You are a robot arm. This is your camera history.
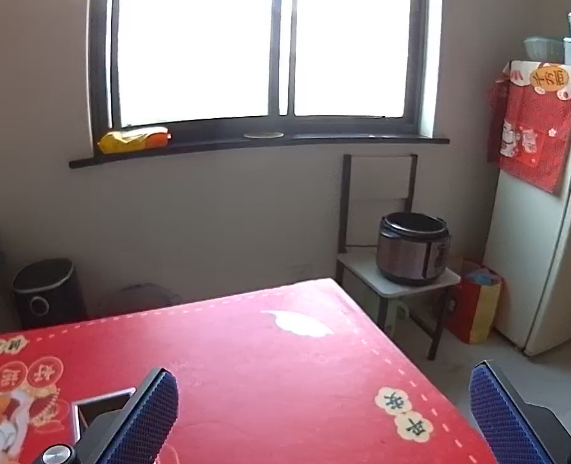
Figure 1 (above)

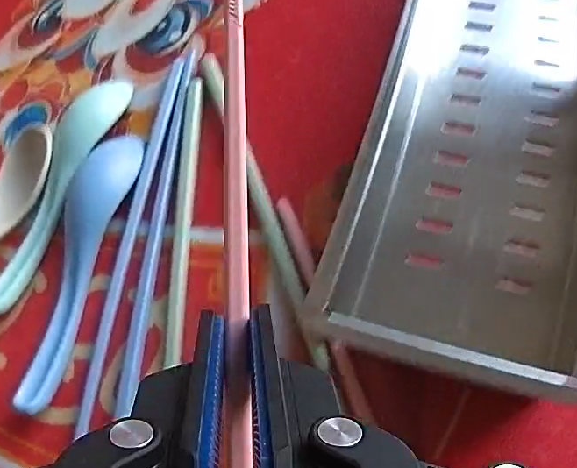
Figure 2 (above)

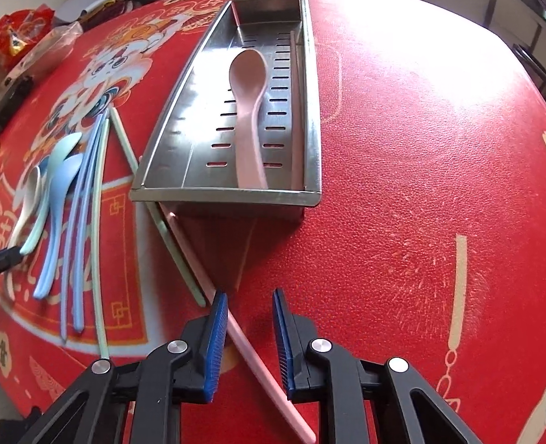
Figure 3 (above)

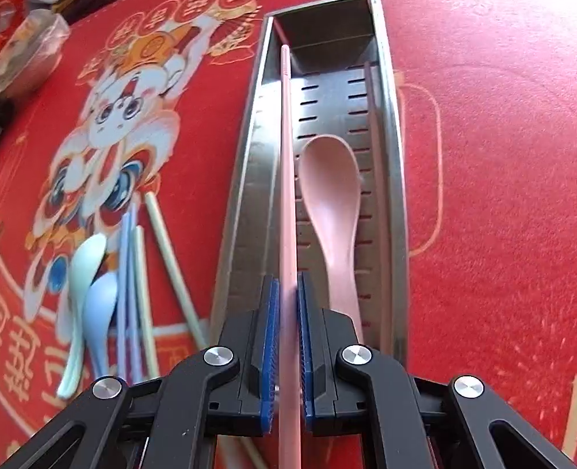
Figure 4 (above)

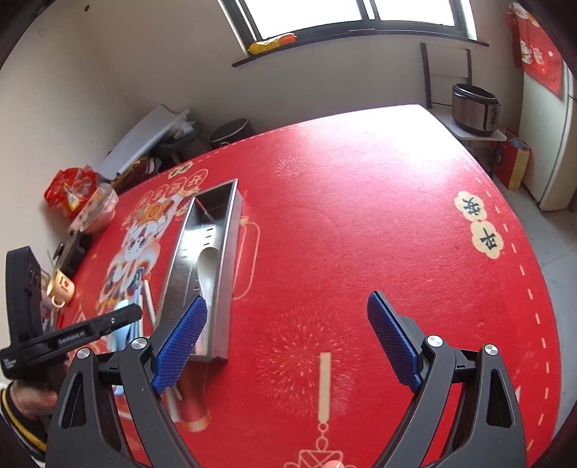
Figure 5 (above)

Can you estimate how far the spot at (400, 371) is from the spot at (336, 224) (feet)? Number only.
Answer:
0.7
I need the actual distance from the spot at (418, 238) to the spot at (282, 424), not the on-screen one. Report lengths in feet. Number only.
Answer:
0.8
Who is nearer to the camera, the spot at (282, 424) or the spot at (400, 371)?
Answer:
spot at (400, 371)
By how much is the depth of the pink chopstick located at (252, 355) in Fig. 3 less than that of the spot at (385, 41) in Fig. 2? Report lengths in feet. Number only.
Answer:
0.5
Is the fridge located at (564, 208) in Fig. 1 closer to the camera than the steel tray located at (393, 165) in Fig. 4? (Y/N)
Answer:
N.
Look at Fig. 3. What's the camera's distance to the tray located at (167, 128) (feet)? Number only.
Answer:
0.5
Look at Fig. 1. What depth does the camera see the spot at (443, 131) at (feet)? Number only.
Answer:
5.6
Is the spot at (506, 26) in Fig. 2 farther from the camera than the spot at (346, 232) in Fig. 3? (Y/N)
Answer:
Y.
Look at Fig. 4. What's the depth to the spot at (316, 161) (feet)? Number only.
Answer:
0.7
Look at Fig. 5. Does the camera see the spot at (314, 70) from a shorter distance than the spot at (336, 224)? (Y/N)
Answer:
N.
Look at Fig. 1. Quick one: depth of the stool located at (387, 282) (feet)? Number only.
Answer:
4.7
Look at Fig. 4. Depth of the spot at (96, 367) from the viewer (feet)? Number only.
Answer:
0.8
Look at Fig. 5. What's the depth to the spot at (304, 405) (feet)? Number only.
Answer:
0.5
